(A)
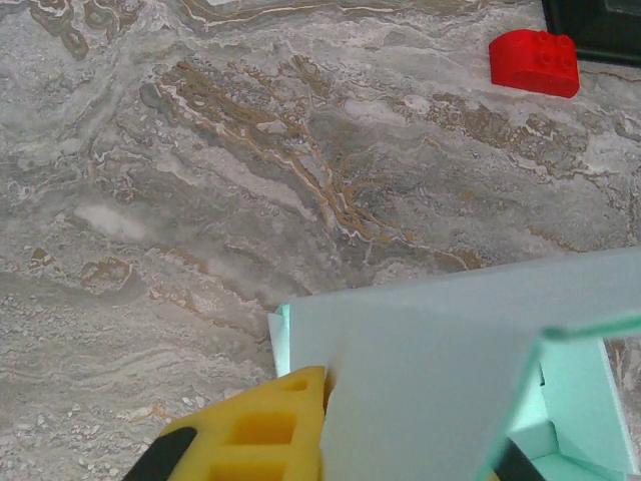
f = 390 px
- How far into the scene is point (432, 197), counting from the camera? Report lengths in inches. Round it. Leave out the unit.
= 9
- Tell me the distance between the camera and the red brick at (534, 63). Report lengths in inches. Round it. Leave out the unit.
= 10
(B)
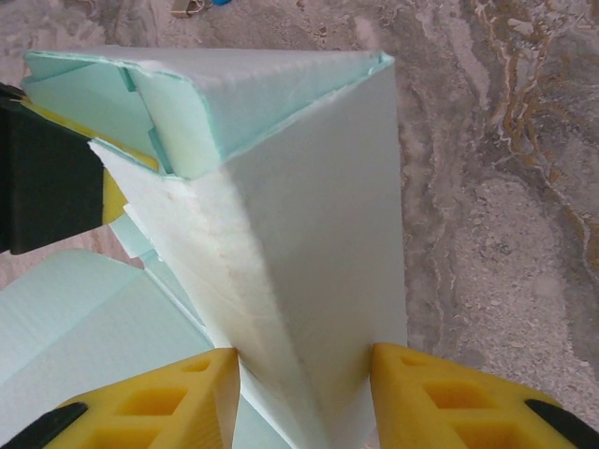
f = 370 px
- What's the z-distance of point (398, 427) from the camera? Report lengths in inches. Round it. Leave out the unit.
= 3
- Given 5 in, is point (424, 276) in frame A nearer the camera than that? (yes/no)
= No
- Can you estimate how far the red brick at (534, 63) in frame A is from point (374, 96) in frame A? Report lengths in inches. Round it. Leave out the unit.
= 4
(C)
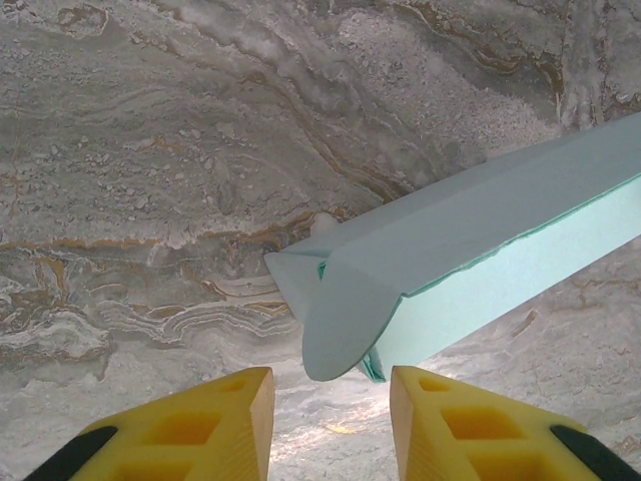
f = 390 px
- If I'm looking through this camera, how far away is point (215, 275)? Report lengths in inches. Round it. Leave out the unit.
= 8
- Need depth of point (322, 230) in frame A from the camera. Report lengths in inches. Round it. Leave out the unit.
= 8
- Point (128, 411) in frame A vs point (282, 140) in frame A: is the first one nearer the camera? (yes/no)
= Yes
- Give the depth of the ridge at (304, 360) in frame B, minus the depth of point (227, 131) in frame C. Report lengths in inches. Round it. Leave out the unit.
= -5
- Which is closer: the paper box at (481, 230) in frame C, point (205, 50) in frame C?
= paper box at (481, 230) in frame C
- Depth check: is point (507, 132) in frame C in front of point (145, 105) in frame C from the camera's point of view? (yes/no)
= No
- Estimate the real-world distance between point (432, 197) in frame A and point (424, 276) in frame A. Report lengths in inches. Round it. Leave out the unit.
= 2
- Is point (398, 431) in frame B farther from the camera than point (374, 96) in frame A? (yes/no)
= No
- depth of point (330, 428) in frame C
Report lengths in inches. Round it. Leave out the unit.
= 9
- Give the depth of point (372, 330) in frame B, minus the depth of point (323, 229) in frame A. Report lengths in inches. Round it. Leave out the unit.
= -5
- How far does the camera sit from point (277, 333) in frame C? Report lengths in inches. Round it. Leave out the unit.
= 8
